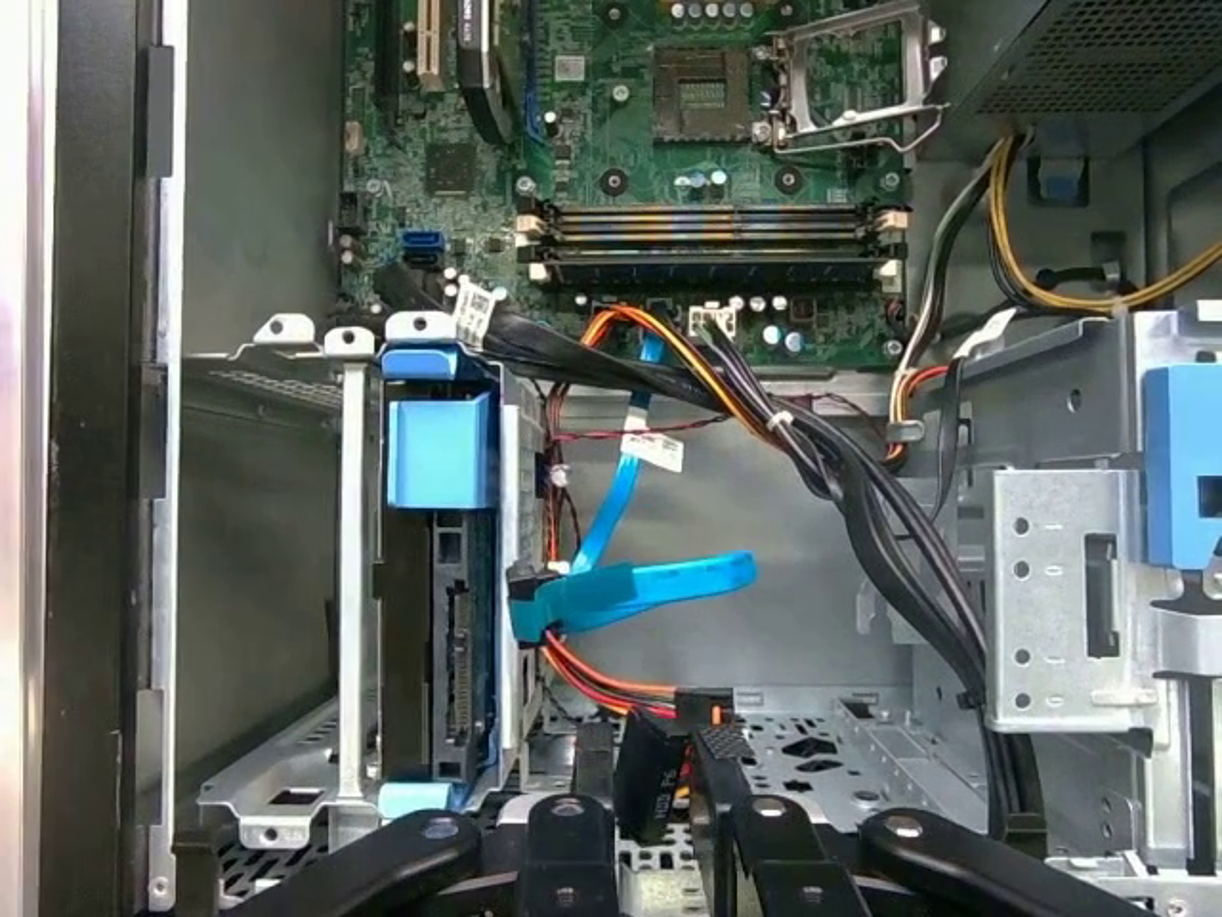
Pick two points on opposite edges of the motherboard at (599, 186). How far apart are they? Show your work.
Physical span ≈ 24.2 cm
Opposite edges: (344, 186), (905, 186)
Apparent span = 905 - 344 = 561 px
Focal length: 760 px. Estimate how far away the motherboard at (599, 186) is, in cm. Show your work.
Depth = focal length · physical span / apparent span = 760 · 24.2 / 561 = 32.8 cm
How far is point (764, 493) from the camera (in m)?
0.340
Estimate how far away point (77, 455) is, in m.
0.171
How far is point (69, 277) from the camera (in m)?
0.172
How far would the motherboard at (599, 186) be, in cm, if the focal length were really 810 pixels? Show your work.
Depth = focal length · physical span / apparent span = 810 · 24.2 / 561 = 34.9 cm
